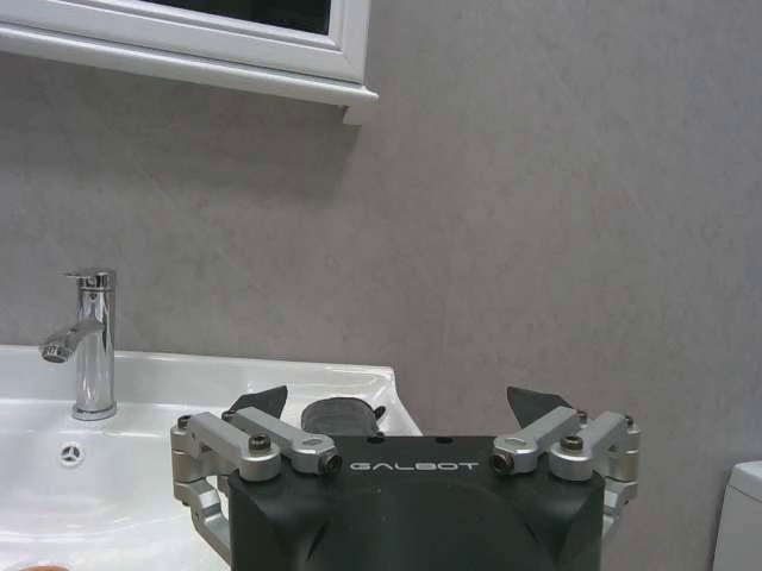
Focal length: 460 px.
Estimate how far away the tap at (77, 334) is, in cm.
58.4
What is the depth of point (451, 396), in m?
0.76
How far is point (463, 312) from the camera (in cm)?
75.2
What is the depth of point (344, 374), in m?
0.69
